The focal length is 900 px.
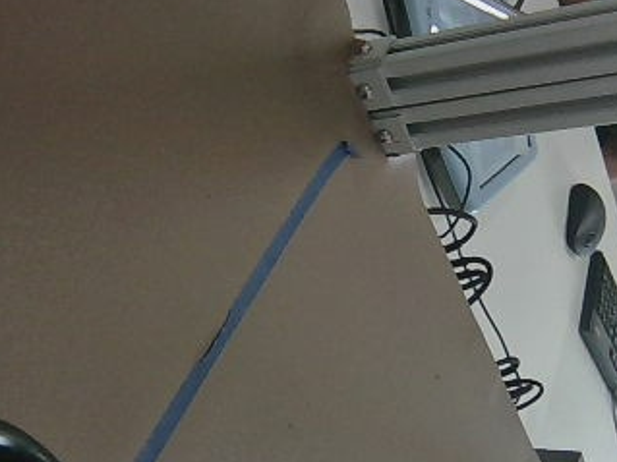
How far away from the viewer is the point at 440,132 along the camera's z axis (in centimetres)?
54.2

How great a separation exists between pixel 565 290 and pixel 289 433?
0.589 meters

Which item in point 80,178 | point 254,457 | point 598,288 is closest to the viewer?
point 80,178

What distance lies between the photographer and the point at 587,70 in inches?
18.85

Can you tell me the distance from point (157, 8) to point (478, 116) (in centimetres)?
21.0

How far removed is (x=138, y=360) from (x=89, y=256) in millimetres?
47

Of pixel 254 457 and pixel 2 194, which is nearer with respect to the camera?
pixel 2 194

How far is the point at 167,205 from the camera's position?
386mm

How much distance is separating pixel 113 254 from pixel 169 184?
0.044 meters

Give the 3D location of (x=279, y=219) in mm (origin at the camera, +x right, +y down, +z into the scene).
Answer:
(-14, -5, 444)

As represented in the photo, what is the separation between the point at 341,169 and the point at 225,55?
3.83 inches

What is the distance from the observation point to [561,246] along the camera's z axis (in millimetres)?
947

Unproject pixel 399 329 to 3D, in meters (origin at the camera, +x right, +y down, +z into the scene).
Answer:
(0.053, 0.057, 0.517)

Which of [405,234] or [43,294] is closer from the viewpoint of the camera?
[43,294]

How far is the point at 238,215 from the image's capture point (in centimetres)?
42.0

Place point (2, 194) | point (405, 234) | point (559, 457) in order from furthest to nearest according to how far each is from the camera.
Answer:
1. point (559, 457)
2. point (405, 234)
3. point (2, 194)

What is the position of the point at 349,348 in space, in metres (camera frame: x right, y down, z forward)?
(0.022, 0.063, 0.476)

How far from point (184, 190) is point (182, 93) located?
0.042 metres

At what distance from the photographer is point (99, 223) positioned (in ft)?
1.172

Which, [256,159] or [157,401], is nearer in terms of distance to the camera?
[157,401]

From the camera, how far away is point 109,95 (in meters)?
0.369

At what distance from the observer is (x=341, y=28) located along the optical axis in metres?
0.504

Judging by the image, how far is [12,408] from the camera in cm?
31.8
